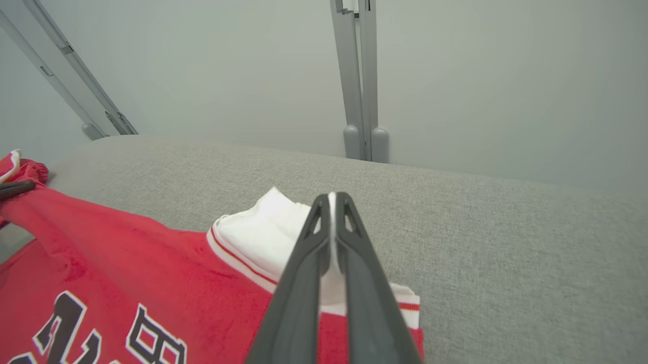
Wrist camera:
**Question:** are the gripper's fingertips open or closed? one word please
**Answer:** closed

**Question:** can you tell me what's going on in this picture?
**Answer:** a gripper is over a red and white jersey on a grey surface, with another gripper seemingly holding part of it at the left edge.

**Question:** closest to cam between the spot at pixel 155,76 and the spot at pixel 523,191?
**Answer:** The spot at pixel 523,191.

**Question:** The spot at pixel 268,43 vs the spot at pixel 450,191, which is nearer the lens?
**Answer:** The spot at pixel 450,191.

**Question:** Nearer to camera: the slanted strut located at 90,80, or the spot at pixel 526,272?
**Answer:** The spot at pixel 526,272.

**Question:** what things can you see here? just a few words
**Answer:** a jersey, gripper fingers, a grey surface, metal struts, a pale wall

